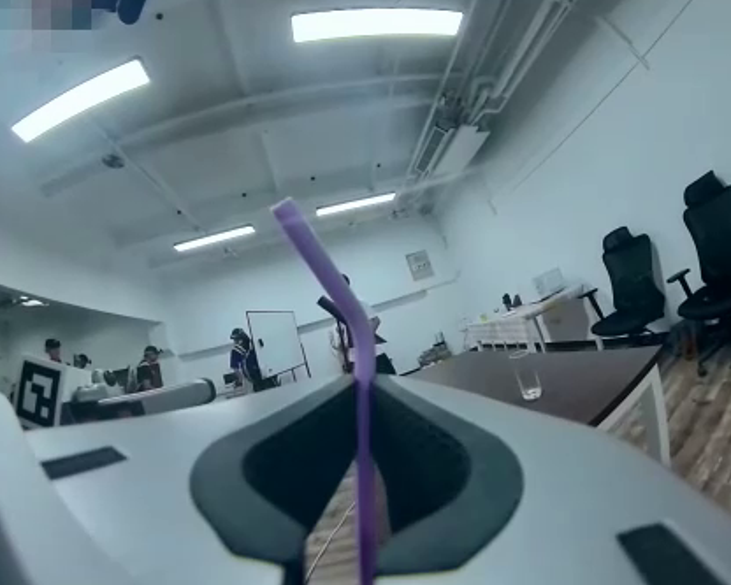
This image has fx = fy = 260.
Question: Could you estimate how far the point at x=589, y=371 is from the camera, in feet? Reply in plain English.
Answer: The range from the camera to the point at x=589, y=371 is 2.2 feet.

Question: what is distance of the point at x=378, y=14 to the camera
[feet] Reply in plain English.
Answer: The scene depth at the point at x=378, y=14 is 3.6 feet.

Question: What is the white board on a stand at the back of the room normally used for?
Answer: It is normally used for writing or drawing on with markers.

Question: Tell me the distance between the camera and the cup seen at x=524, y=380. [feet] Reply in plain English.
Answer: The distance between the camera and the cup seen at x=524, y=380 comes out to 2.3 feet.

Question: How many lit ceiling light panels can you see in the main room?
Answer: I can see four lit ceiling light panels in the main room.

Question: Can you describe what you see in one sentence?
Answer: My gripper is holding a purple bendy straw in a white-walled room with a dark table, office chairs, a whiteboard and several people in the background.

